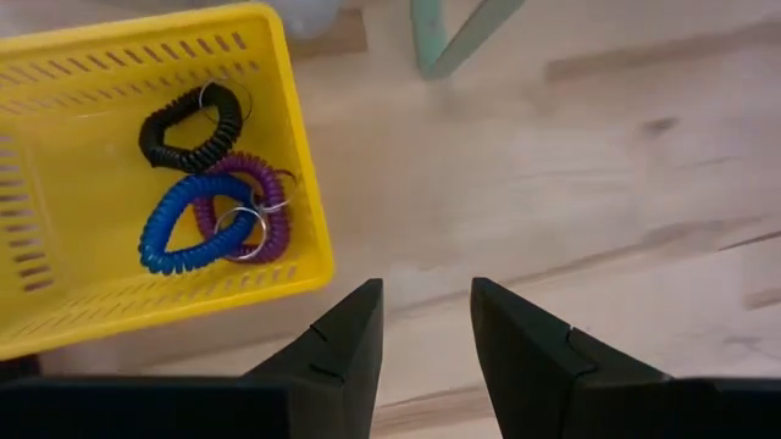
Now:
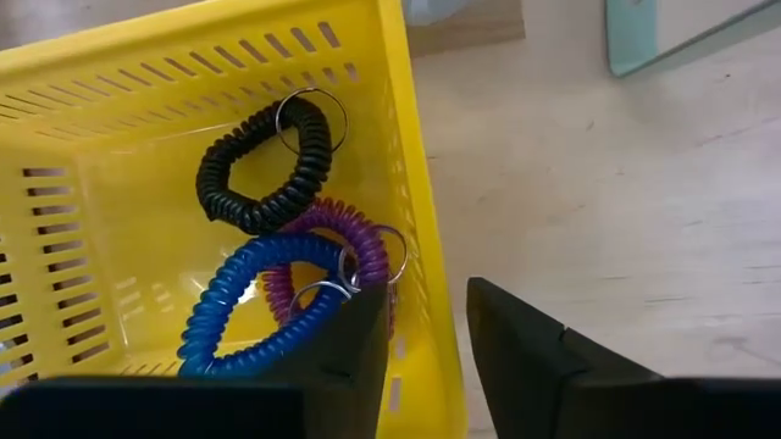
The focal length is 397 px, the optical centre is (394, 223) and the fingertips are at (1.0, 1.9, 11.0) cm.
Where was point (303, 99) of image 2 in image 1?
[219, 84]
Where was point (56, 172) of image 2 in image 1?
[2, 136]
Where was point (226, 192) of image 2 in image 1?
[163, 146]
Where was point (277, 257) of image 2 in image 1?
[205, 188]
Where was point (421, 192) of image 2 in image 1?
[304, 150]
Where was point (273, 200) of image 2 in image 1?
[204, 147]
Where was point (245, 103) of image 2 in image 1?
[174, 86]
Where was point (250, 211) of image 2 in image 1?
[187, 156]
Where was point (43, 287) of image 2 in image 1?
out of view
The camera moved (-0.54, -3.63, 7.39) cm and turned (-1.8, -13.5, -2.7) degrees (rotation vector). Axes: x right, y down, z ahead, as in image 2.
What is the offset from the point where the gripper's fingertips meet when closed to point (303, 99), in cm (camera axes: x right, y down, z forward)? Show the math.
Same point in image 1: (219, 84)
Lens distortion: small
Corrected for the turn = (219, 84) rotated by (1.8, 13.5, 2.7) degrees = (327, 74)
Shift in y = 74 - 99 = -25 px
Pixels from centre = 74 - 223 = -149 px
Depth = (focal length * move down - pixels from centre * move ahead) / shift = (397 * (-3.63) - (-149) * 7.39) / (-25) = (-1441.11 - (-1101.11)) / (-25) = -340 / (-25) = 13.6 cm
Right of the camera = (x - centre x) * depth / focal length = (303 - 394) * 13.6 / 397 = -3.1 cm
Down from the camera = (y - centre y) * depth / focal length = (99 - 223) * 13.6 / 397 = -4.2 cm
Offset = (right, down, depth) - fingertips = (-3.1, -4.2, 13.6) - (1.0, 1.9, 11.0) = (-4.1, -6.1, 2.6) cm
Between the fingers? no
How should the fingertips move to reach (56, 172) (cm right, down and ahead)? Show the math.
Same point in image 1: (2, 136)
Lens distortion: small
Corrected for the turn = (2, 136) rotated by (1.8, 13.5, 2.7) degrees = (156, 125)
Shift in x = 156 - 56 = 100 px
Pixels from centre = 156 - 394 = -238 px
Depth = (focal length * move right - pixels from centre * move ahead) / shift = (397 * (-0.54) - (-238) * 7.39) / 100 = (-214.38 - (-1758.82)) / 100 = 1544.44 / 100 = 15.4 cm
Right of the camera ≈ -13.3 cm
Down from the camera ≈ -2.0 cm
Offset = (right, down, depth) - fingertips = (-13.3, -2.0, 15.4) - (1.0, 1.9, 11.0) = (-14.3, -3.9, 4.4) cm
Between the fingers? no
